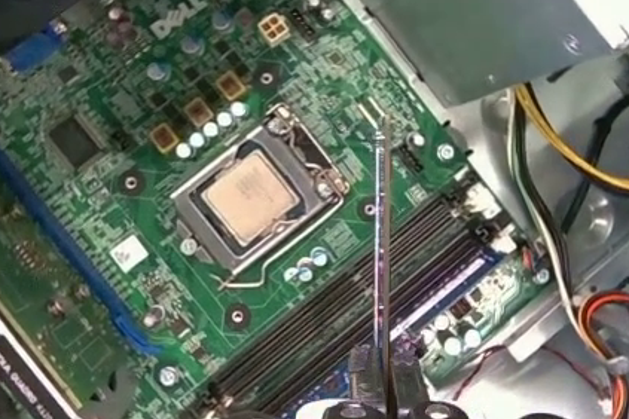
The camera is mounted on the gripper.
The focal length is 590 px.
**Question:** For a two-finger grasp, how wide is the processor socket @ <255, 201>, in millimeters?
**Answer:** ~49 millimeters.

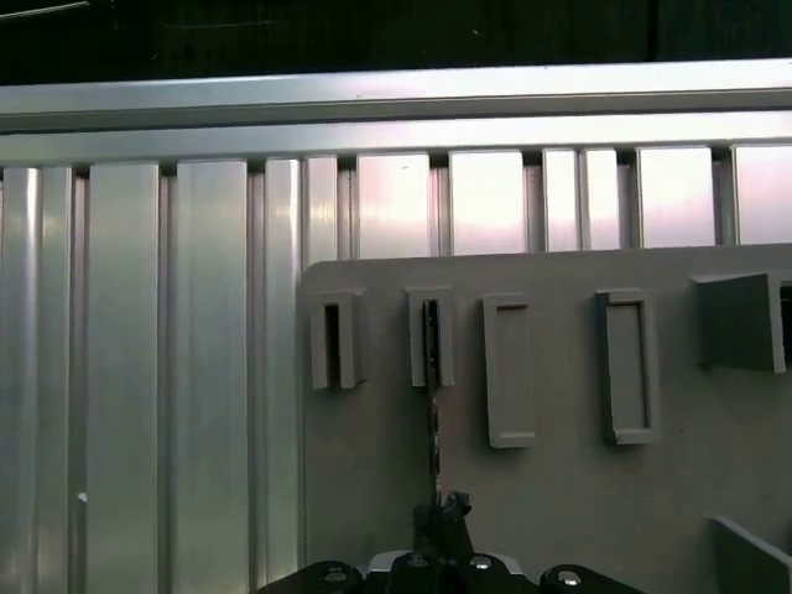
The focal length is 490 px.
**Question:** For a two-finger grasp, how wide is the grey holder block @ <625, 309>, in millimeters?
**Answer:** ~20 millimeters.

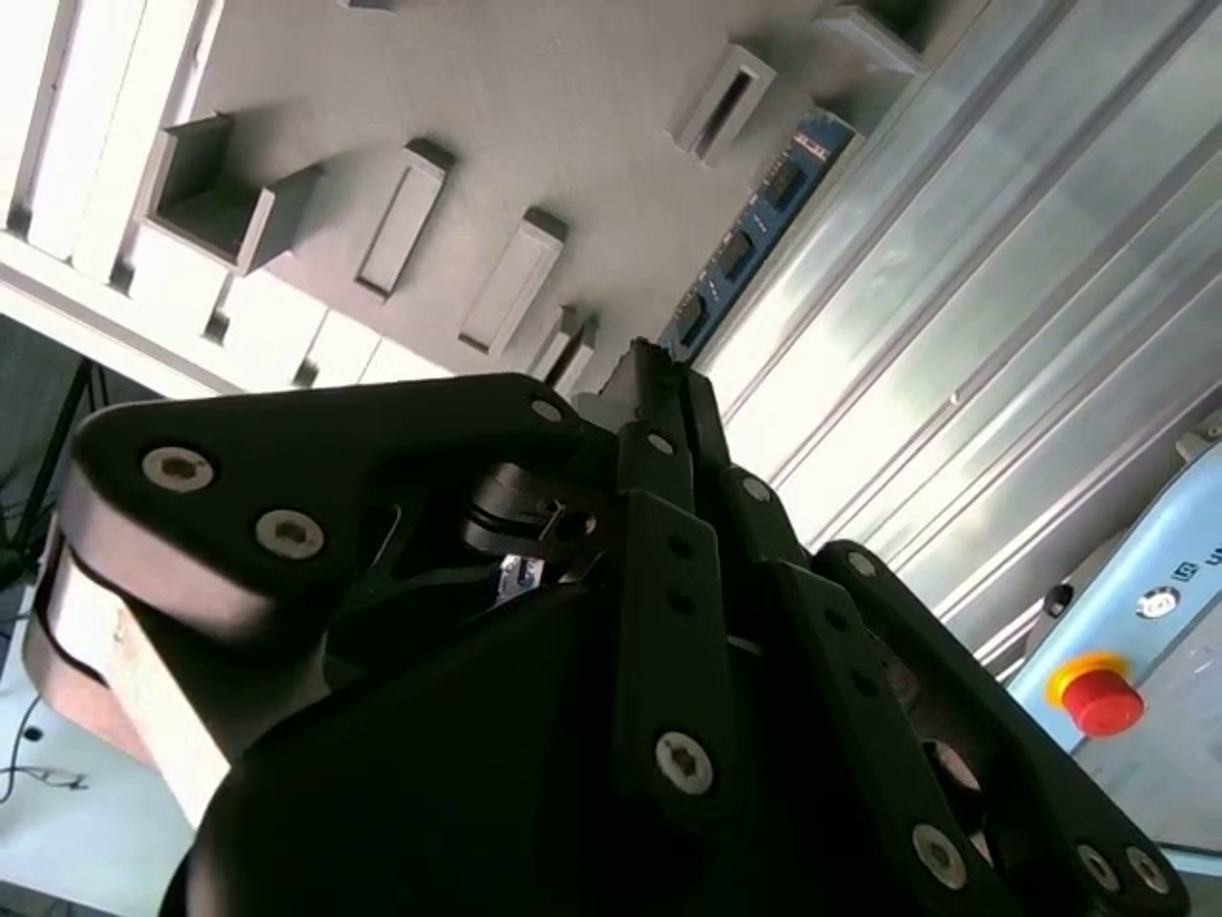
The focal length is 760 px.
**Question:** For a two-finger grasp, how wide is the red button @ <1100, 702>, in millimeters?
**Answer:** ~29 millimeters.

